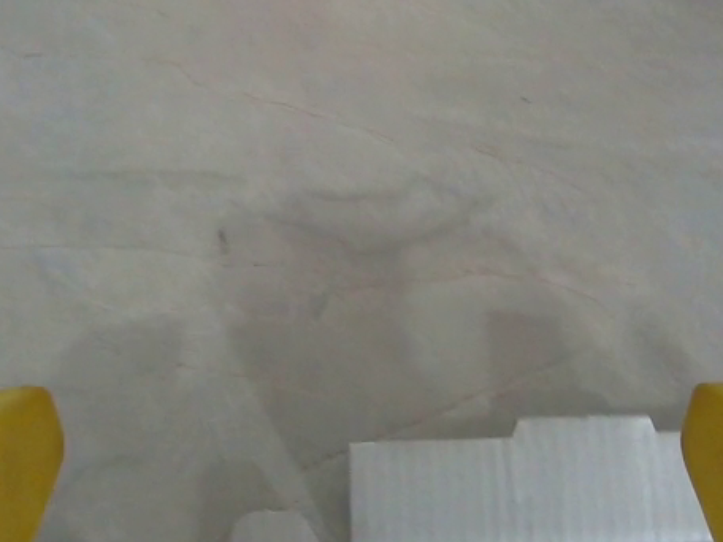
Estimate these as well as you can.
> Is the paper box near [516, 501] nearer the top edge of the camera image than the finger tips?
No
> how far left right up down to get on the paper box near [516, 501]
Right: 4.0 cm / down: 7.7 cm
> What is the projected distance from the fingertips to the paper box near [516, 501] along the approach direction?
About 4.4 cm
